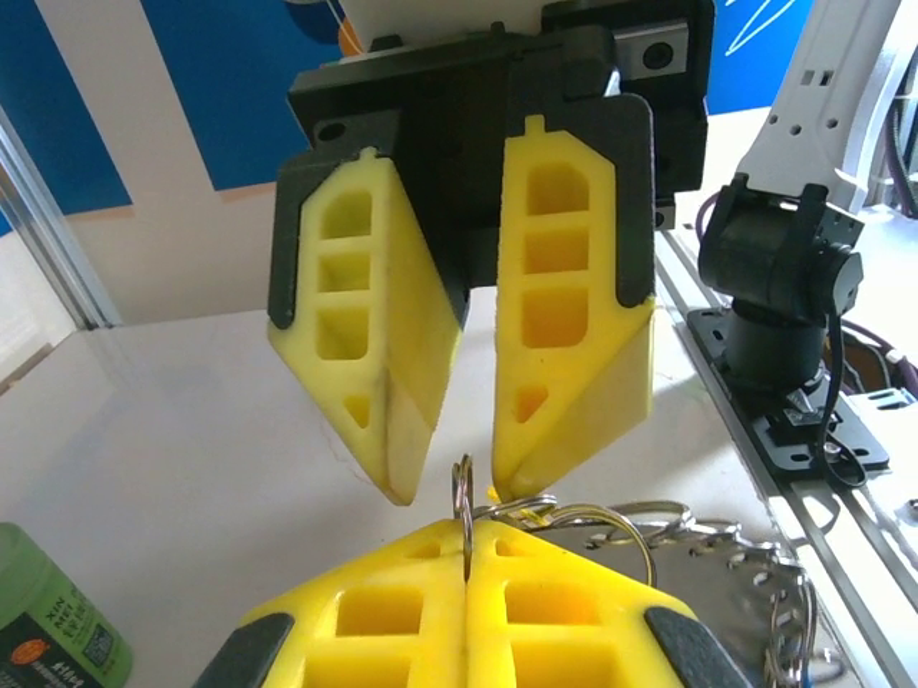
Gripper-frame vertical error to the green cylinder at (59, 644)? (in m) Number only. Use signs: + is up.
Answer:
-0.179
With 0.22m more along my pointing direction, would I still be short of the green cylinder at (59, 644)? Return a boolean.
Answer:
false
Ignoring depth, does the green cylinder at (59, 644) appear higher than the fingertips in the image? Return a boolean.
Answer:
false
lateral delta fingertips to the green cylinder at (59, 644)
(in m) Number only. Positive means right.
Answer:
-0.198
